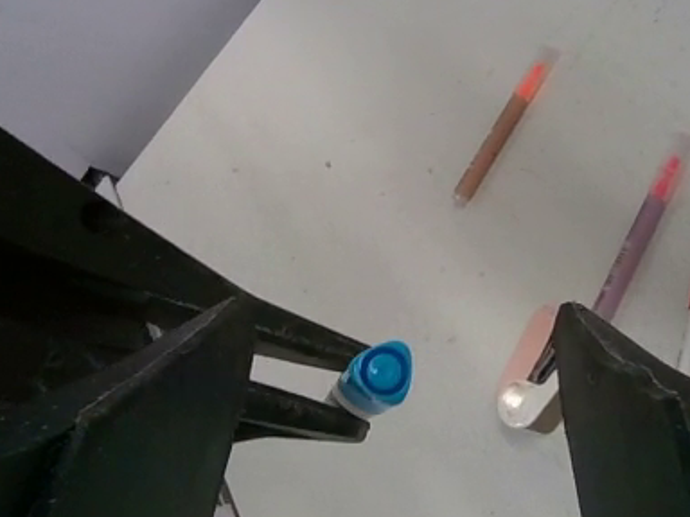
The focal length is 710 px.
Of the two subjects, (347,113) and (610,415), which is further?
(347,113)

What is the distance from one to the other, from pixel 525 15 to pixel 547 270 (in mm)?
195

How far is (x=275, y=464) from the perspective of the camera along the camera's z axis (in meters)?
0.507

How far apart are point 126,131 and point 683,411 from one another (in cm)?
80.6

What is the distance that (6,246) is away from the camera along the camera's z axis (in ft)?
0.517

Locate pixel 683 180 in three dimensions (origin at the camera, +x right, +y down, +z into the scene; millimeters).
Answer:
(186, -43, 367)

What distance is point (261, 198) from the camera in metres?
0.619

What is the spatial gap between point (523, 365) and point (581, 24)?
23.4cm

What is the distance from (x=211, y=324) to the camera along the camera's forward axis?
5.07 inches

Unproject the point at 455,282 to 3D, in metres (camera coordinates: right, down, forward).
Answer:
(0.072, 0.016, 0.451)

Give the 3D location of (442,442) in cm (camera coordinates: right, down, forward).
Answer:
(5.9, 11.0, 42.0)

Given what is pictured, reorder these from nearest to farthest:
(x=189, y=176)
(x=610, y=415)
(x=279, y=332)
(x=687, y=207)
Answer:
(x=610, y=415) < (x=279, y=332) < (x=687, y=207) < (x=189, y=176)

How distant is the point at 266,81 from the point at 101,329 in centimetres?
52.8

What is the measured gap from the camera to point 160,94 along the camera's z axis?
31.79 inches

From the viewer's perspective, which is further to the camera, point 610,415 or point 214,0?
point 214,0

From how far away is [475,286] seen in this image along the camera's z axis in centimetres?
44.0

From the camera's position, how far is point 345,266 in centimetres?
52.4

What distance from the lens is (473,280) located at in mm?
441

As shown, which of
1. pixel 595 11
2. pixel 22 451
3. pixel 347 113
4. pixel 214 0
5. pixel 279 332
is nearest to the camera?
pixel 22 451

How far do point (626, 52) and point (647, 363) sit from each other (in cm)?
37.0

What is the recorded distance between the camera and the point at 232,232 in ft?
2.067

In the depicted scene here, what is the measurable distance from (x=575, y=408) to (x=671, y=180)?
0.288 meters

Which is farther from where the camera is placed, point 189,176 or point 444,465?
point 189,176
